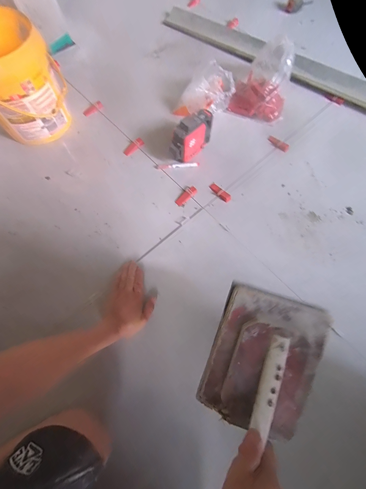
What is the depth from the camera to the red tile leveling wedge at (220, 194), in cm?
66.5
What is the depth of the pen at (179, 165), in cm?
69.6
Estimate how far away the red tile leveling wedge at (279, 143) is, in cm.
73.8
